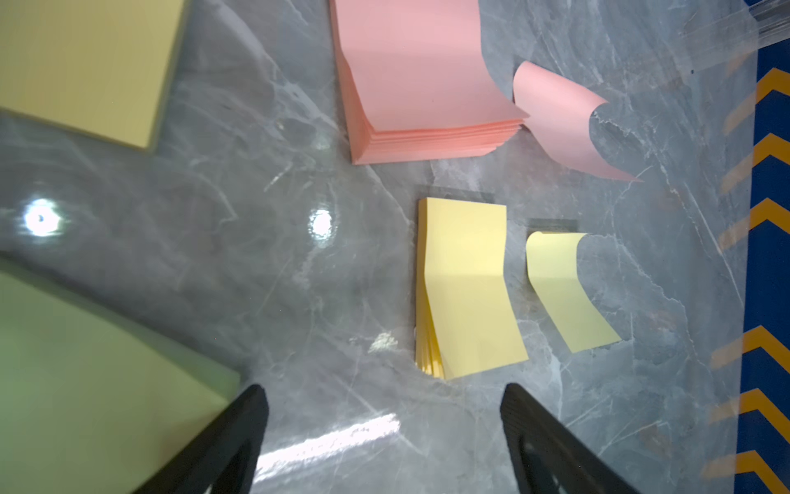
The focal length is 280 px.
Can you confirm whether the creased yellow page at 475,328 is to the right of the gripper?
Yes.

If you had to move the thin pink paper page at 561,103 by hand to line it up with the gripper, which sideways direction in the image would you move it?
Left.

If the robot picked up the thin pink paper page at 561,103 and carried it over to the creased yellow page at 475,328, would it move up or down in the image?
Down.

